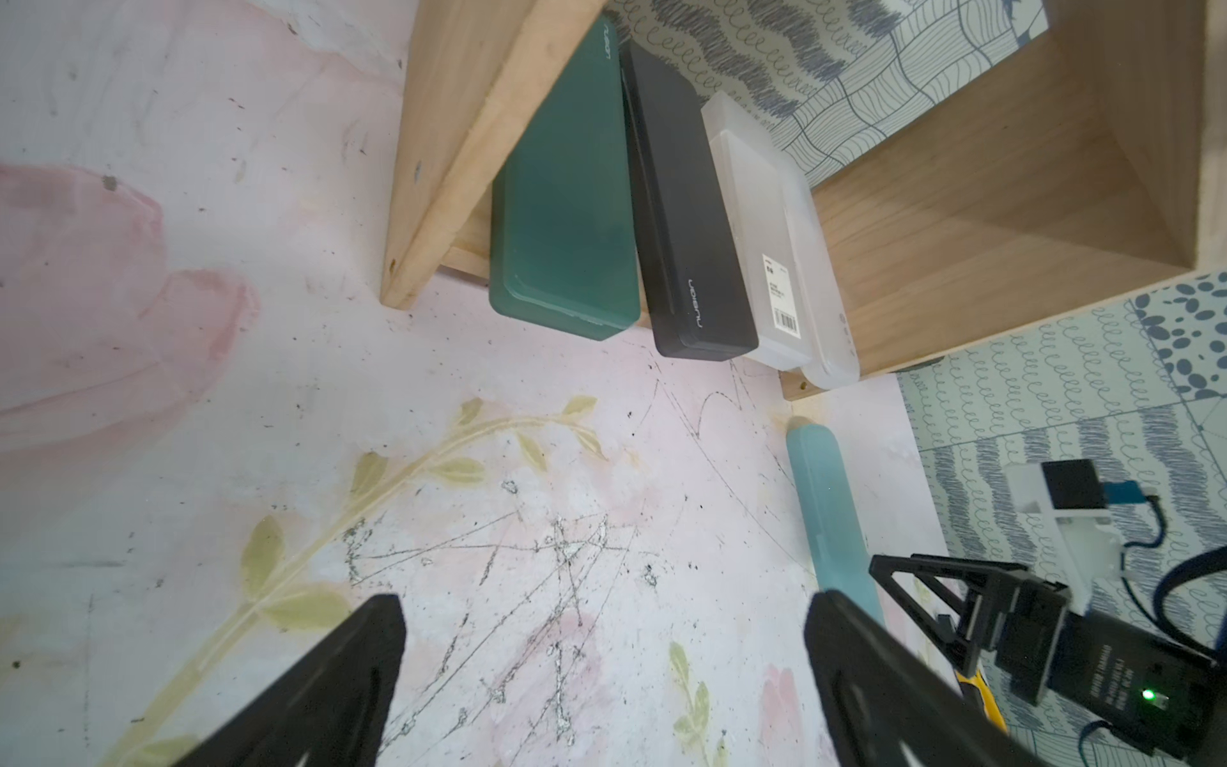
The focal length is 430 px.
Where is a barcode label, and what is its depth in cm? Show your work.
Position in the image: (777, 273)
Edges: (774, 261), (788, 333)
Span in the image = √((788 - 774)² + (333 - 261)²) = 73 px
Real span ≈ 5.5 cm
Depth = focal length · real span / span in the image = 430 · 5.5 / 73 = 32.4 cm
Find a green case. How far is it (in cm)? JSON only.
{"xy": [564, 264], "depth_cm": 18.9}
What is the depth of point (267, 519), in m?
0.17
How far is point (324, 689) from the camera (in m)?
0.07
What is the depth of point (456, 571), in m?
0.21
